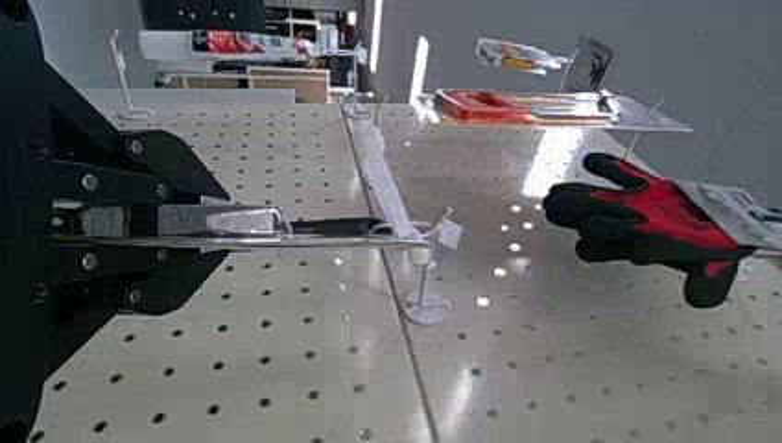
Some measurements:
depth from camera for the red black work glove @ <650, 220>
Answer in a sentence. It's about 27.3cm away.
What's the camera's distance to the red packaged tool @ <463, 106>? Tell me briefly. 39.3cm.
